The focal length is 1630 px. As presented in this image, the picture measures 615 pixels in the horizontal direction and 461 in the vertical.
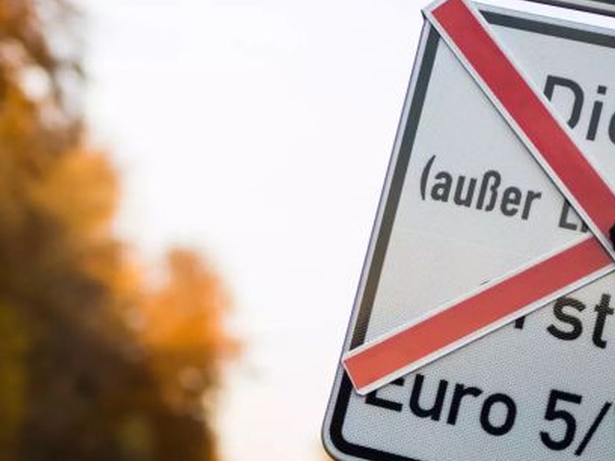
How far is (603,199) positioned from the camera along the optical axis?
2133mm

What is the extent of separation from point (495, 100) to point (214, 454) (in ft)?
185

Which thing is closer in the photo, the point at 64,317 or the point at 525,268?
the point at 525,268

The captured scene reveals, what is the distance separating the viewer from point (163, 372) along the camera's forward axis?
53690 mm

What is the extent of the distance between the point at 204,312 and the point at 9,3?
31.6 meters

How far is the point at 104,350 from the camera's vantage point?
46876 mm

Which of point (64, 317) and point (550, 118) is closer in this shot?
point (550, 118)

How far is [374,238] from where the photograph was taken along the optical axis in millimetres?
2182

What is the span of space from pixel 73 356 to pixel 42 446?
2.76 m

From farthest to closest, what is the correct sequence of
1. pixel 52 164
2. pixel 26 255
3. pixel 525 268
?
1. pixel 26 255
2. pixel 52 164
3. pixel 525 268

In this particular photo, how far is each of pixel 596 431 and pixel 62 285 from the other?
4179 cm

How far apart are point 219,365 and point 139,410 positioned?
171 inches

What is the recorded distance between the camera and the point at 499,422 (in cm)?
216

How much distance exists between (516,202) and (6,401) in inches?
1570

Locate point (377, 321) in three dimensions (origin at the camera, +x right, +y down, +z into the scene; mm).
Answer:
(92, 120, 2148)

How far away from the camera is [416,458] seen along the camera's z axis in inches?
85.7

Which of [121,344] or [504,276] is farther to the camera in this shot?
[121,344]

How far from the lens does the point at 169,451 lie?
5583 cm

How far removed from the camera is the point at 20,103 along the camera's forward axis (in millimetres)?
25796

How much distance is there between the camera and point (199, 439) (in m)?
56.3

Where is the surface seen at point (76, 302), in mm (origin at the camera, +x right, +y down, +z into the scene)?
(-6256, 1936, 43962)

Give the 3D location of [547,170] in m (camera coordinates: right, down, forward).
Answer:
(0.31, -0.08, 2.14)

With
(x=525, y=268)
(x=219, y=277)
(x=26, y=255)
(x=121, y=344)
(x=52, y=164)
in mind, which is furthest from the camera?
(x=219, y=277)
